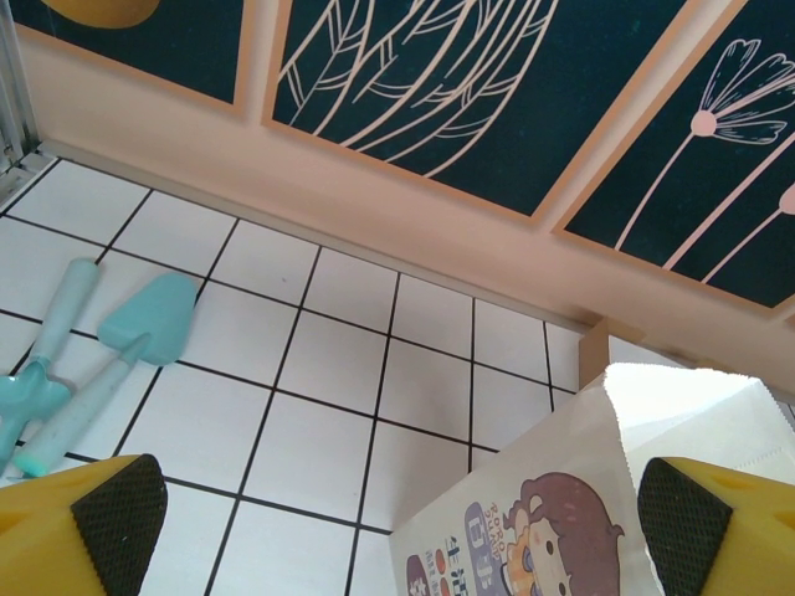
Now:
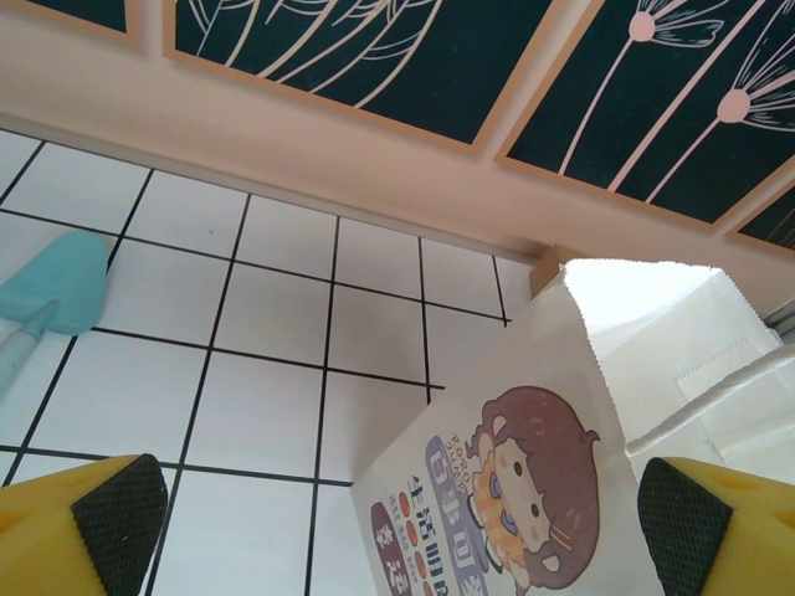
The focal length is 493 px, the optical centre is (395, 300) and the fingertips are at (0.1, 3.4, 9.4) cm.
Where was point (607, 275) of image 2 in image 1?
[645, 379]
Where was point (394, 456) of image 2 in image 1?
[434, 514]
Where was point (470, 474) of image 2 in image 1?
[505, 544]
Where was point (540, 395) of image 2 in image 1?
[574, 483]
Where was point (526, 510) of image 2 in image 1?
[554, 588]
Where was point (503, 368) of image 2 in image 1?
[543, 452]
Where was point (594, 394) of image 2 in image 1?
[622, 492]
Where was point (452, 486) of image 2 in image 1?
[488, 552]
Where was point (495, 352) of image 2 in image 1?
[536, 436]
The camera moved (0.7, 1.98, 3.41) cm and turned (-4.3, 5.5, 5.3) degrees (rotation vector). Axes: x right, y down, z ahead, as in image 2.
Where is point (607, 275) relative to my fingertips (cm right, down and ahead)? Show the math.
In image 1: (645, 379)
Lens distortion: small
With the camera's turn undone = (645, 379) rotated by (4.3, -5.5, -5.3) degrees = (591, 319)
Disparity in y = 319 − 275 = 44 px
Pixels from centre = 319 − 300 = 19 px
Depth = (focal length × move down − pixels from centre × move ahead) / disparity = (493 × 1.98 − 19 × 3.41) / 44 = (976.14 − 64.79) / 44 = 911.35 / 44 = 20.7 cm
Right of the camera = (x − centre x) × depth / focal length = (607 − 395) × 20.7 / 493 = 8.9 cm
Down from the camera = (y − centre y) × depth / focal length = (275 − 300) × 20.7 / 493 = -1.0 cm
Offset = (right, down, depth) − fingertips = (8.9, -1.0, 20.7) − (0.1, 3.4, 9.4) = (8.8, -4.4, 11.3) cm
Is that point where the fingertips would close? no
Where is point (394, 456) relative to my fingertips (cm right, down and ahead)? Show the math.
In image 1: (434, 514)
Lens distortion: small, but the shift is too small to rely on once the turn is undone
Depth by eye ≈ 31.5 cm
Right of the camera = (x − centre x) × depth / focal length = (394 − 395) × 31.5 / 493 = -0.1 cm
Down from the camera = (y − centre y) × depth / focal length = (456 − 300) × 31.5 / 493 = 10.0 cm
Offset = (right, down, depth) − fingertips = (-0.1, 10.0, 31.5) − (0.1, 3.4, 9.4) = (-0.2, 6.6, 22.1) cm
Is that point where the fingertips would close? no
